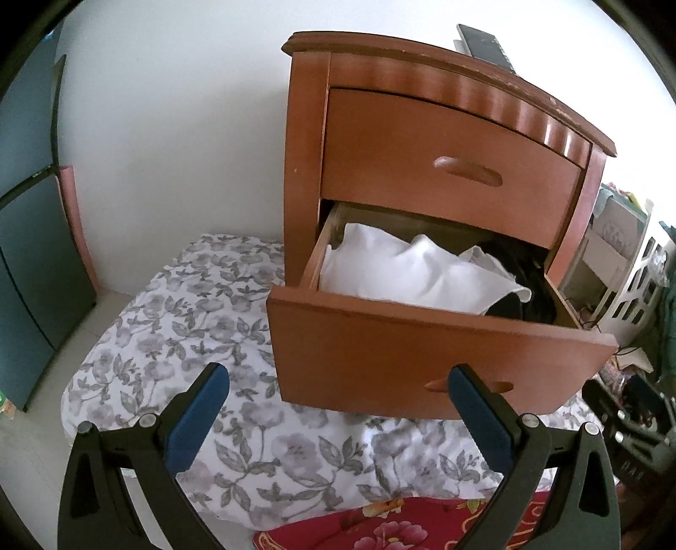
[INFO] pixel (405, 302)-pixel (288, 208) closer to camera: pixel (405, 302)
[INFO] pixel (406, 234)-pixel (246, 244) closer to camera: pixel (406, 234)
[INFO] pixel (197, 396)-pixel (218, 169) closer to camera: pixel (197, 396)
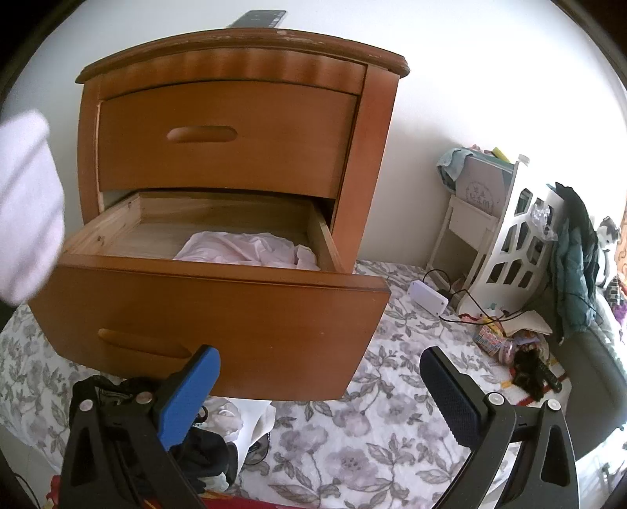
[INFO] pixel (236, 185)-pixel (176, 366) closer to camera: pixel (176, 366)
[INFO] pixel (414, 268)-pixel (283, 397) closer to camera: pixel (283, 397)
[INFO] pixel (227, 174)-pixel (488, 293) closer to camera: pixel (227, 174)
